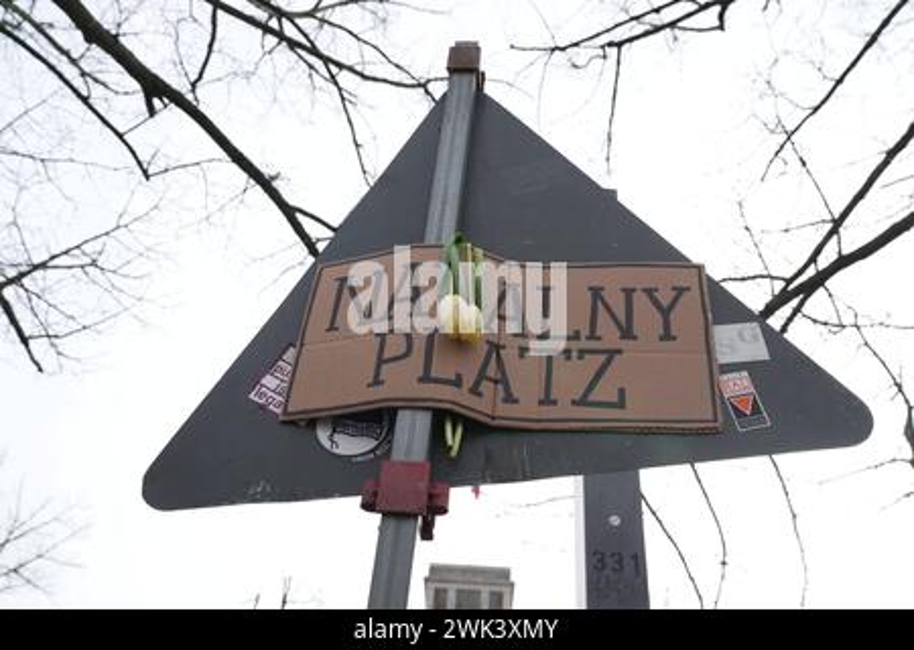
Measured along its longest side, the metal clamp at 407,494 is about 0.09 meters.
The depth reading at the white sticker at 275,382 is 1.44 meters.
